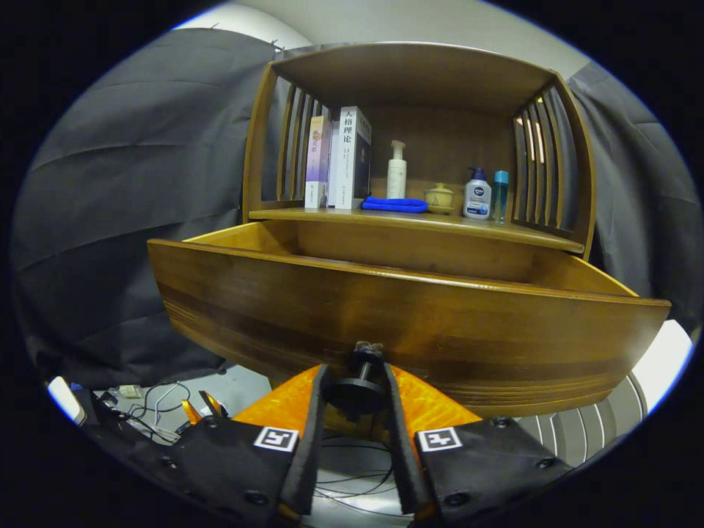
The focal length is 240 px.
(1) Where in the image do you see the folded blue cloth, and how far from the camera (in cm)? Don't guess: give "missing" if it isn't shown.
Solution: (394, 204), 47.1 centimetres
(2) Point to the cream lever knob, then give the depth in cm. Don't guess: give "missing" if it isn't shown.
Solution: missing
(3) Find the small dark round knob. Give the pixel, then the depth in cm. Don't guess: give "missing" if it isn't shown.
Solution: (357, 387), 11.0 centimetres
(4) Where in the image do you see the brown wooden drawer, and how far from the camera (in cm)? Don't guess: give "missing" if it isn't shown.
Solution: (399, 323), 12.8 centimetres
